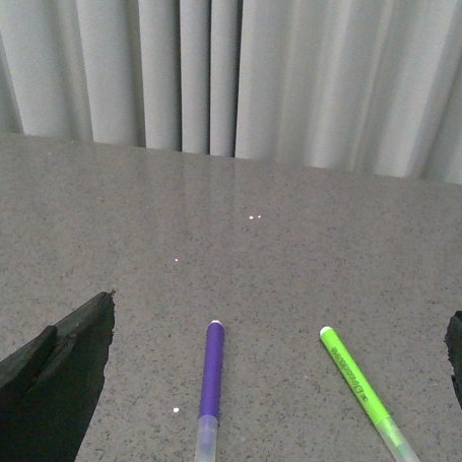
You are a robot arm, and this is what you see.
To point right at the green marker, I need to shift 108 mm right and 222 mm down.
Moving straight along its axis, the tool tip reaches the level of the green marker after 97 mm.
